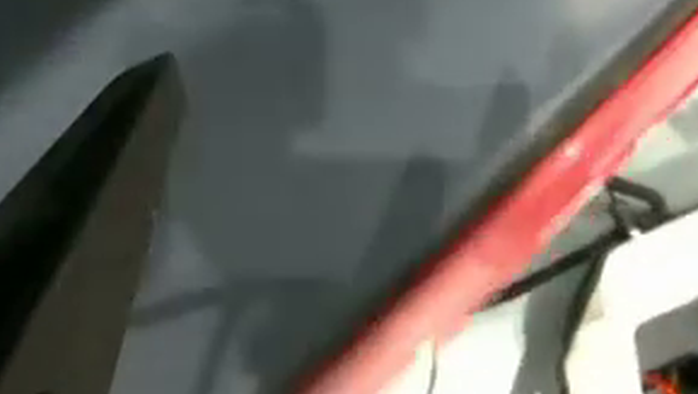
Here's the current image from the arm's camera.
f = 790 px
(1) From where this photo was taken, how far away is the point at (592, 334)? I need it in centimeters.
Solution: Looks like 100 centimeters.
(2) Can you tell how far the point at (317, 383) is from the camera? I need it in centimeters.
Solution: Around 26 centimeters.
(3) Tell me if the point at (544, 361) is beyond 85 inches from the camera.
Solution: no
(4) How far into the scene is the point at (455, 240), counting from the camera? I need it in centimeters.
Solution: It's roughly 26 centimeters from the lens.
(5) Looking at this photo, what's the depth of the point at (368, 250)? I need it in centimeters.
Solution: Roughly 26 centimeters.
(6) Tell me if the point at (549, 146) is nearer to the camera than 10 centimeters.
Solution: no
